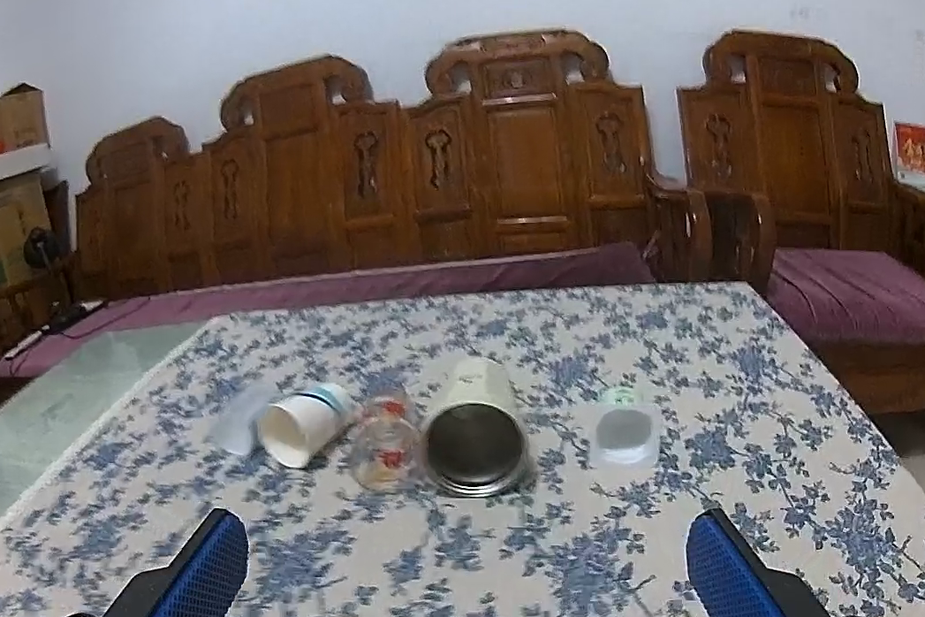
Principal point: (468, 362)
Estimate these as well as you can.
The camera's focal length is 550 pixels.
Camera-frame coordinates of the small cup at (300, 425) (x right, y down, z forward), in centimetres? (-16.0, 5.7, 50.5)
